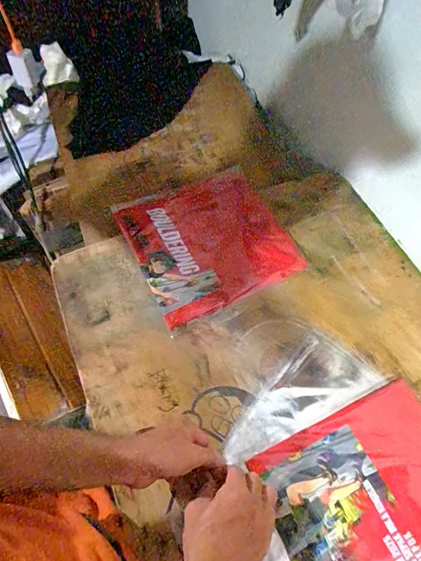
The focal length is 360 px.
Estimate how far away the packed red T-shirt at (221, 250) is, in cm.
64.8
